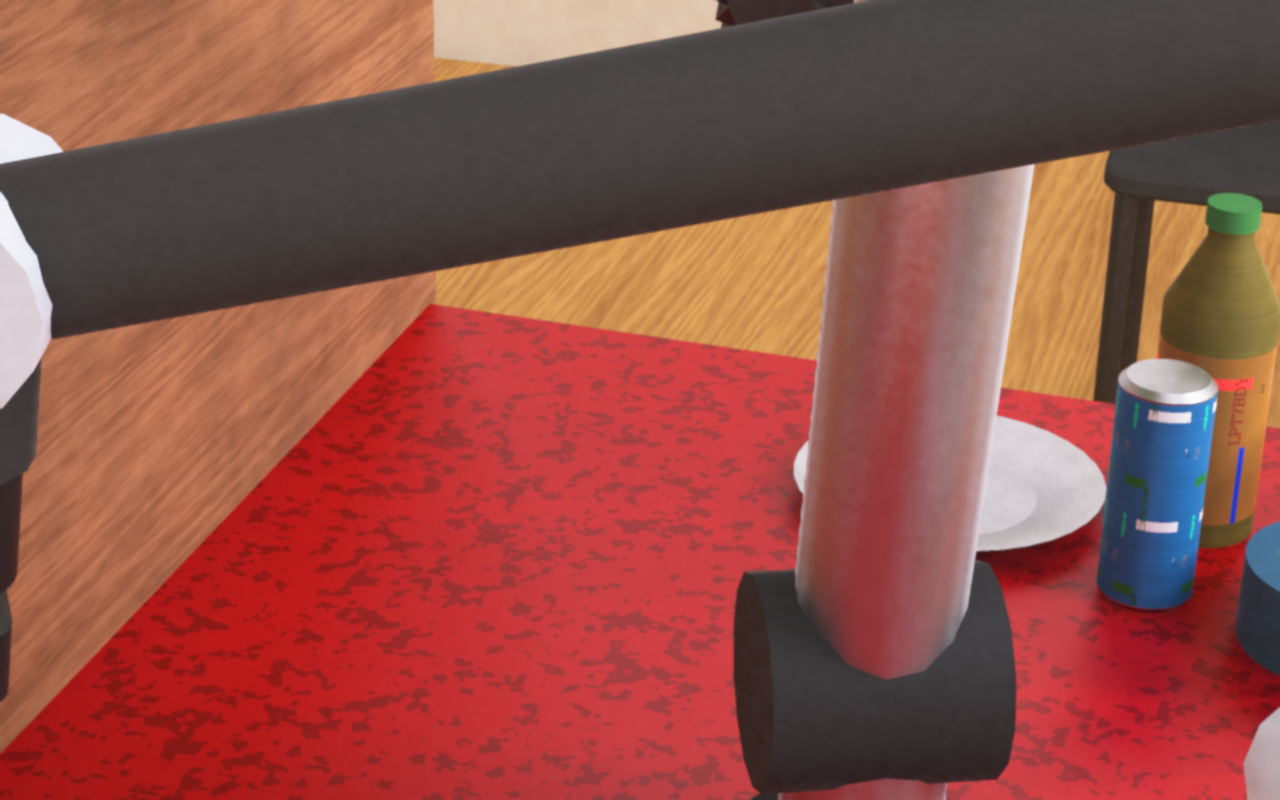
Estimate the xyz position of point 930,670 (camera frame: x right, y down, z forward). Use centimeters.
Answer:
(12.3, 11.5, 117.3)

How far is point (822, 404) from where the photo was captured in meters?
1.118

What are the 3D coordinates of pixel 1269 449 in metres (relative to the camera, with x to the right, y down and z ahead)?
(0.391, 0.031, 1.715)

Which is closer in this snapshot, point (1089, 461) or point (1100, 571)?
point (1100, 571)

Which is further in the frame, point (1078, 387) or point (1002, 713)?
point (1078, 387)

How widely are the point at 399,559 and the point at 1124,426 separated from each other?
41.1 cm

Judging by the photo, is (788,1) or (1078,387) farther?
(1078,387)

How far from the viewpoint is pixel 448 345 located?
1.826 m

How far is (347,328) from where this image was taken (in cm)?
174.5

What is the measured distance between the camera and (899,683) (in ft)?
3.838

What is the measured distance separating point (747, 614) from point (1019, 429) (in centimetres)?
52.3

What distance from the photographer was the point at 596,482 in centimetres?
165.3

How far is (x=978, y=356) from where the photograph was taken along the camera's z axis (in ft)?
3.554

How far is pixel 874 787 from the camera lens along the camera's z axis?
1199 mm

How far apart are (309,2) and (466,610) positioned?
0.373 metres

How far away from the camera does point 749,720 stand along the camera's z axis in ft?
4.009

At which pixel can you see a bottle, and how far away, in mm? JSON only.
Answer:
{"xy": [1233, 350], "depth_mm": 1542}

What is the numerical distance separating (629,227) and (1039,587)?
71.2cm
